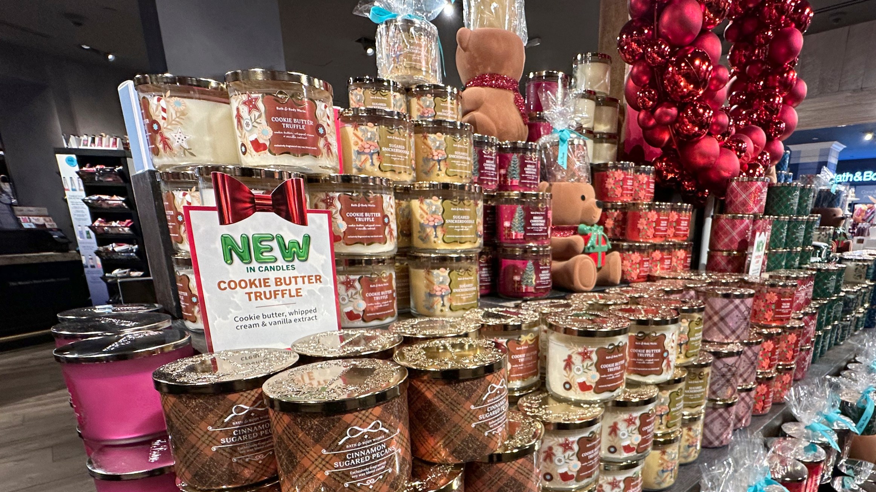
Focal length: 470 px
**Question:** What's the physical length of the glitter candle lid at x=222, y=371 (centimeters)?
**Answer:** 11.8 centimetres.

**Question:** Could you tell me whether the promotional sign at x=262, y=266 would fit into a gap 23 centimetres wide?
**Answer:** Yes.

